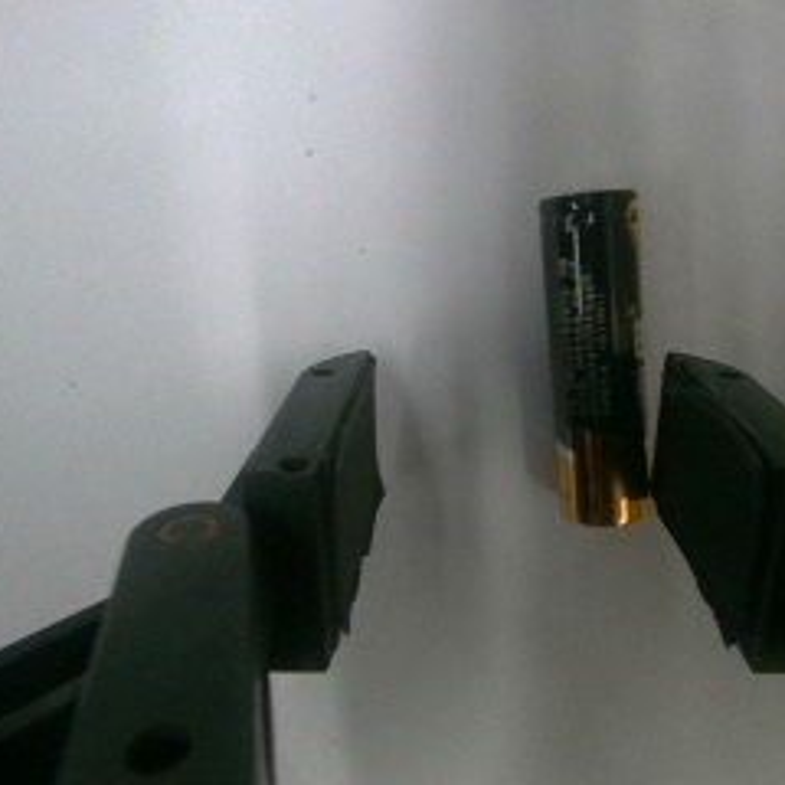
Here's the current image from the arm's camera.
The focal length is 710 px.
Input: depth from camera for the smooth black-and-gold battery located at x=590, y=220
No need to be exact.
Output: 0.10 m
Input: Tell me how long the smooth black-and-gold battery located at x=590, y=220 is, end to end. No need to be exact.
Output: 0.05 m
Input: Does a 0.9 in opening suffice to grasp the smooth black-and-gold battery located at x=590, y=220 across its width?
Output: Yes
